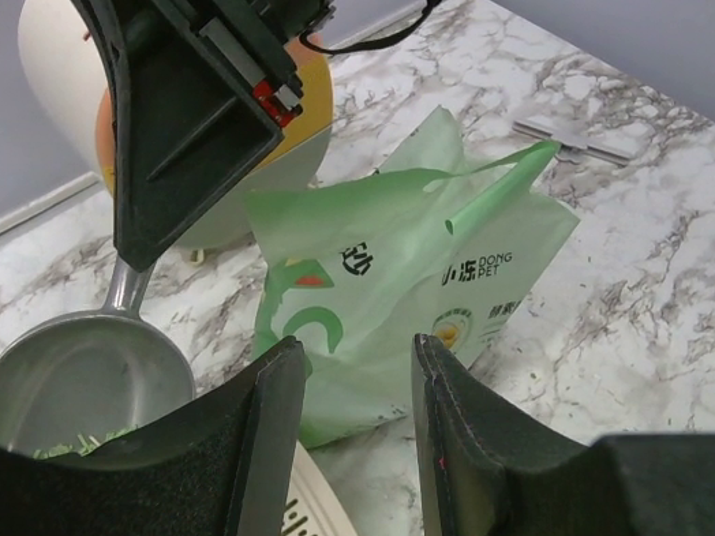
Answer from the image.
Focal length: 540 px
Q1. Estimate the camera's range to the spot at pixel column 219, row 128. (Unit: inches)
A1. Approx. 8.6 inches.

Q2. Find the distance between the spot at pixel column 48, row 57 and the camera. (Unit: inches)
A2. Approx. 17.8 inches.

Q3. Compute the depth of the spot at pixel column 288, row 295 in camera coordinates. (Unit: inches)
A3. Approx. 15.7 inches.

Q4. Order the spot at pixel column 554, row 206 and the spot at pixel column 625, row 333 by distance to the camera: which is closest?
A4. The spot at pixel column 554, row 206.

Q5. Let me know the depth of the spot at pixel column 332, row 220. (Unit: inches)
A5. Approx. 13.0 inches.

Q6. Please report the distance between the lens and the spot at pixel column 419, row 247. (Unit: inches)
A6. Approx. 13.5 inches.

